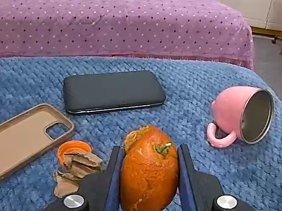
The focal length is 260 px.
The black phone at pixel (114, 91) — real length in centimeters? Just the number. 15.7
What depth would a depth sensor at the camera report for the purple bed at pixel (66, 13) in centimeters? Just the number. 92.7
